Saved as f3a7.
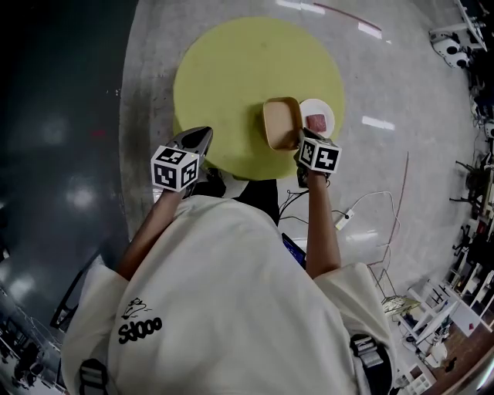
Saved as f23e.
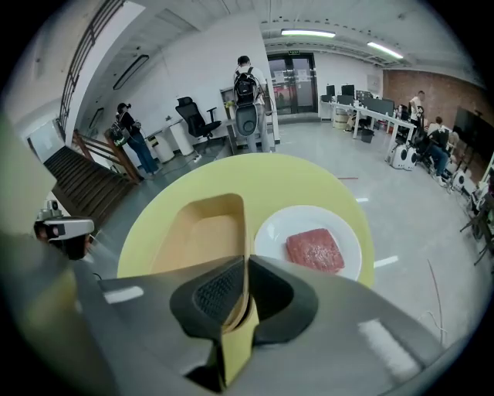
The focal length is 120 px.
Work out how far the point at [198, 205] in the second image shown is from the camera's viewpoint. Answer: about 0.24 m
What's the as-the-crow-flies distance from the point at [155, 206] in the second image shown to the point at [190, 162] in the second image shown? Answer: about 1.77 m
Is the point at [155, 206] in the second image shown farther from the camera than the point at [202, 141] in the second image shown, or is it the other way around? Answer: the point at [202, 141] in the second image shown
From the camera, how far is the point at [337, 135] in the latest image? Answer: about 2.30 m
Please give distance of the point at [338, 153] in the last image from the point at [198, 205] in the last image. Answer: about 2.44 m
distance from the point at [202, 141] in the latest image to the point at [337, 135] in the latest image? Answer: about 3.39 m
